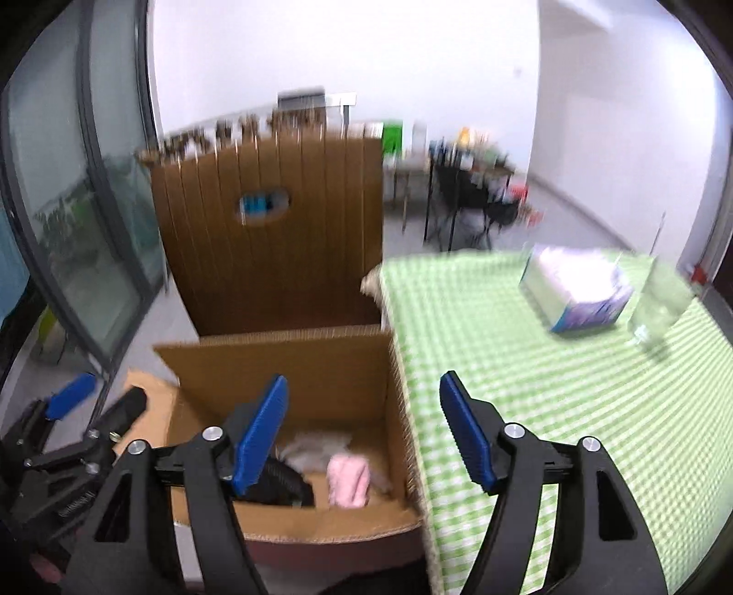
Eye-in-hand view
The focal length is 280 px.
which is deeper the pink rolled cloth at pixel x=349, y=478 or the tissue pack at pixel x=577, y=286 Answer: pink rolled cloth
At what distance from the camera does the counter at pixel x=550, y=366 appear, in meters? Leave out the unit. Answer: 0.240
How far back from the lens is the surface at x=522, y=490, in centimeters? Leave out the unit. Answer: 4.8
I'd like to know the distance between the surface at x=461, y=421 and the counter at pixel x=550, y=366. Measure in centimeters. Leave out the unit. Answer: 22.2
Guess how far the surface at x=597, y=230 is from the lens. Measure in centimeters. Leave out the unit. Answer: 221.0
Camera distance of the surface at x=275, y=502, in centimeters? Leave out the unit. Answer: 31.5
